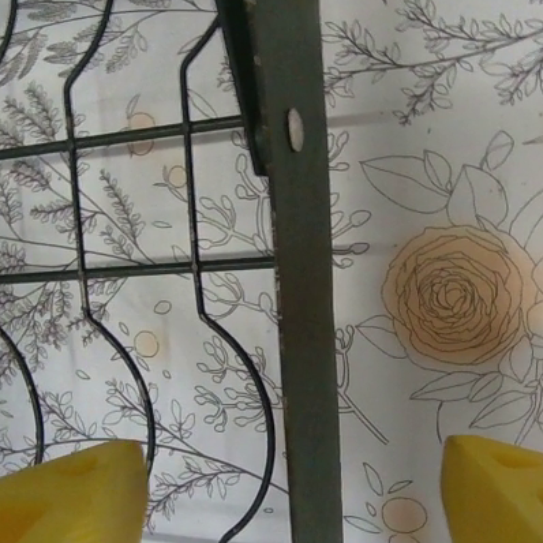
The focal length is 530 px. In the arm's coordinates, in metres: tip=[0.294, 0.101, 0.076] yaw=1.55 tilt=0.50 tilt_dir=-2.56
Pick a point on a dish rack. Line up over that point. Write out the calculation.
Dish rack: pixel (266, 21)
Going straight down, the gripper lands at: (357, 376)
Error right in the image ~ -0.002 m
Error up in the image ~ 0.075 m
Image right, in the arm's axes = (cos(yaw), sin(yaw)) = (cos(1.55), sin(1.55)) = (0.021, 1.000)
Image up, in the arm's axes = (-sin(yaw), cos(yaw)) = (-1.000, 0.021)
Move = error right * image right + error up * image up = -0.002 * (0.021, 1.000) + 0.075 * (-1.000, 0.021) = (-0.075, 0.000) m
Goal = tip + move = (0.294, 0.101) + (-0.075, 0.000) = (0.219, 0.101) m
Length of the move = sqrt((-0.075)**2 + 0.000**2) = 0.075 m
Lined up before moving (within 0.02 m)? 0.075 >= 0.02, so no
